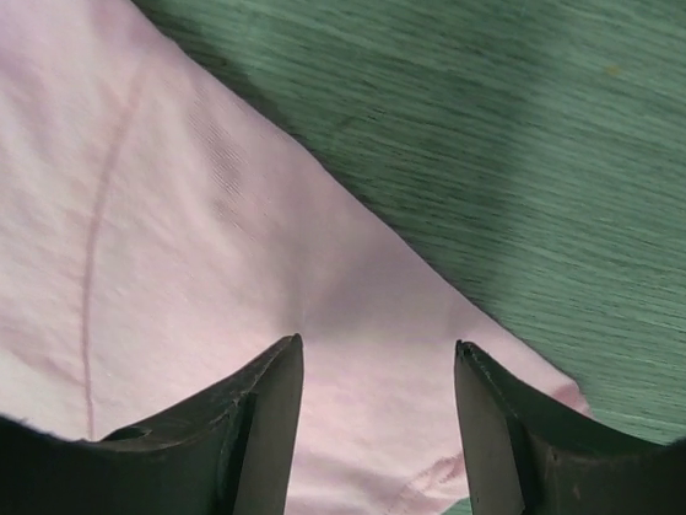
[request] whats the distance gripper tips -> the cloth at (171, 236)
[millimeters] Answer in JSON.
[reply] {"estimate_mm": 69}
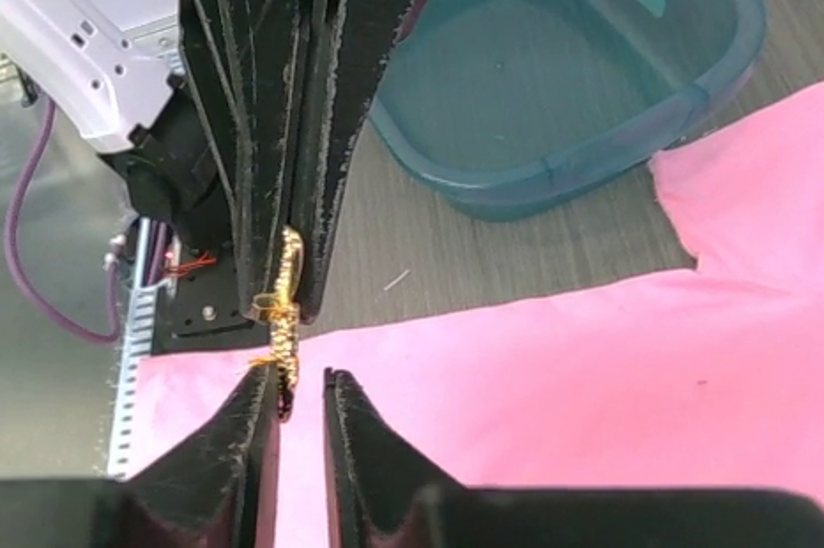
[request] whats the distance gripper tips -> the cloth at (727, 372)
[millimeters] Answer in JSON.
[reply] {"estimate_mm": 353}
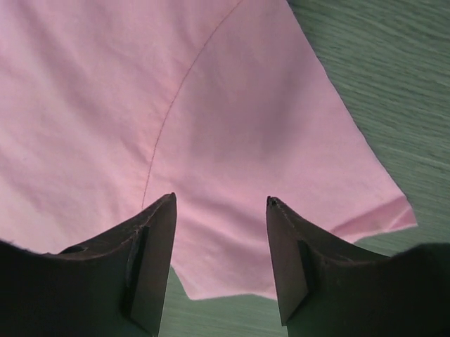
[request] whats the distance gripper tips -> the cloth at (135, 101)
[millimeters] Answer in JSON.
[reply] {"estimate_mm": 75}
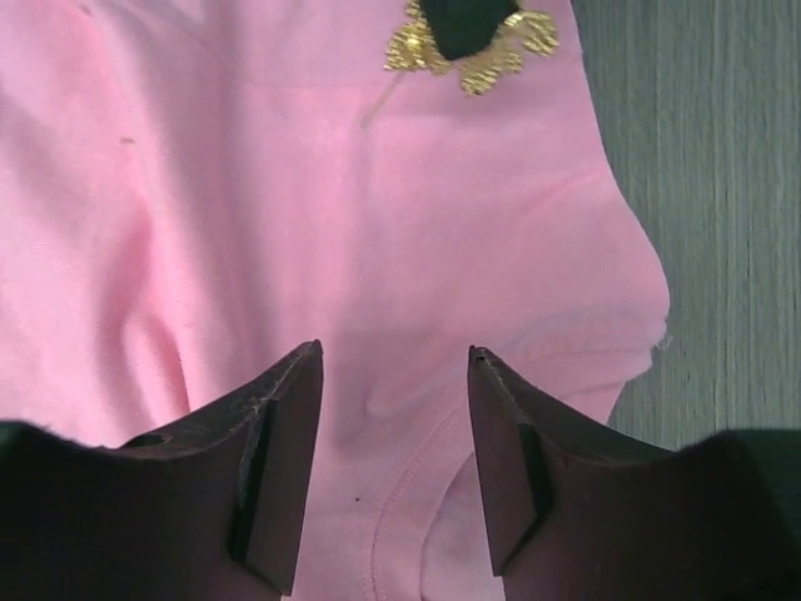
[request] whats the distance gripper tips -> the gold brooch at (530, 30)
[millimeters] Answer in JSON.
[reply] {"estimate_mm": 95}
